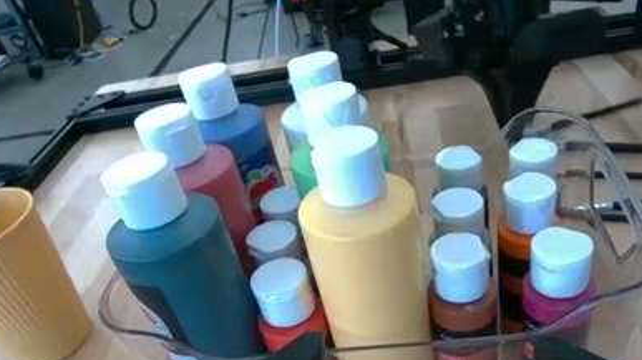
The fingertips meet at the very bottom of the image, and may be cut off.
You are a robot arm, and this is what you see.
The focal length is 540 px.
Q1. In gripper-forward terms, how far away is the tall yellow bottle from the tips? (in centimeters)
A1. 10.3 cm

Q2. You're trying to reach the tall yellow bottle. Move left or right?
A2. left

